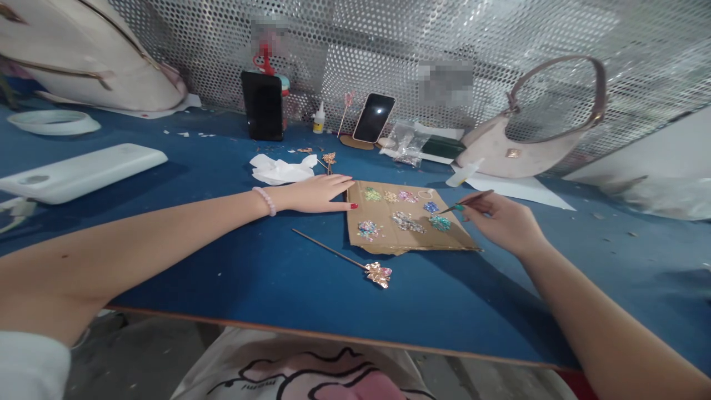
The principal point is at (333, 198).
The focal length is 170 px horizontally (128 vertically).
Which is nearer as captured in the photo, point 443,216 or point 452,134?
point 443,216

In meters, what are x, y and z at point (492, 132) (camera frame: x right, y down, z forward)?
(0.391, -0.214, 0.428)

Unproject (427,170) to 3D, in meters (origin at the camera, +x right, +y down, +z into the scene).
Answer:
(0.246, -0.097, 0.459)

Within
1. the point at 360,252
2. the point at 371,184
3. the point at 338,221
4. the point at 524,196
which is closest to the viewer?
the point at 360,252

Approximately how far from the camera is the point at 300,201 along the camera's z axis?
0.826 feet

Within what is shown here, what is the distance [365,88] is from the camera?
117.1 cm

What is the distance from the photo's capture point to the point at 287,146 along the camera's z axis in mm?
426

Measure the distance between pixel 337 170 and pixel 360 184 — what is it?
0.232 feet

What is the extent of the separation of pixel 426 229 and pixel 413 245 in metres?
0.054

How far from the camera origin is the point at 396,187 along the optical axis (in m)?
0.358

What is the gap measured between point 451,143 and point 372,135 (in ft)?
0.739

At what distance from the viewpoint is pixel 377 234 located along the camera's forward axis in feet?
0.826

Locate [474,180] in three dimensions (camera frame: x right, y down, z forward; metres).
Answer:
(0.366, -0.061, 0.453)

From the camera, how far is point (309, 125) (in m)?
0.574

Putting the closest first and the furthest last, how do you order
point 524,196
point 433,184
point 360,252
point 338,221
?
point 360,252 < point 338,221 < point 433,184 < point 524,196

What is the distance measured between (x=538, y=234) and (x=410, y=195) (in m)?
0.176

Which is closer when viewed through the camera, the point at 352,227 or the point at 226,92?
the point at 352,227

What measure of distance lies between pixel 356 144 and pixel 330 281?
46.4 cm

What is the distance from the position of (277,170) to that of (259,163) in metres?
0.048

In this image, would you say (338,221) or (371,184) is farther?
(371,184)

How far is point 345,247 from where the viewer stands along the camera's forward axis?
0.235 meters

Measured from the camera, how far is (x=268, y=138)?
432 mm

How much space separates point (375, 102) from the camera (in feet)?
1.456
